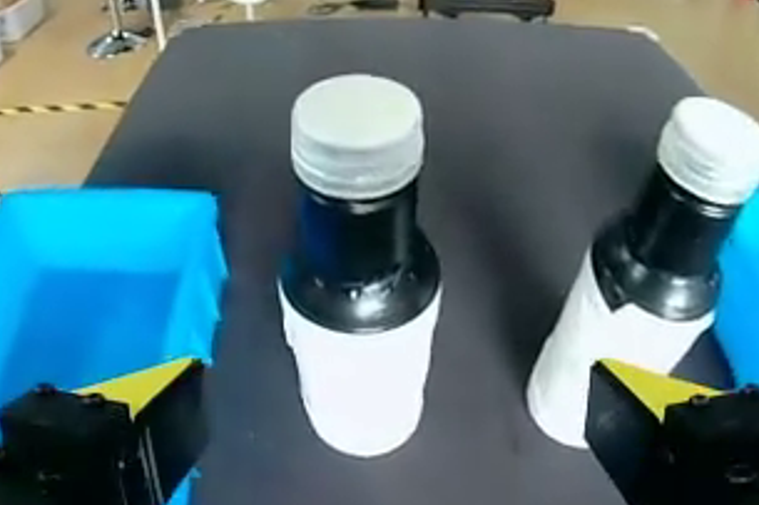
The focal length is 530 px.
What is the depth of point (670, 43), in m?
2.635
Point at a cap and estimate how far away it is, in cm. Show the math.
Location: (354, 123)
Endpoints: (292, 138), (421, 138)
Apparent size = 421 - 292 = 129 px
Actual size ~ 3.6 cm
Distance from the camera = focal length * actual size / apparent size = 530 * 3.6 / 129 = 14.8 cm
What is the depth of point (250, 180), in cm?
42.2
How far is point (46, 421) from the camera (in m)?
0.061
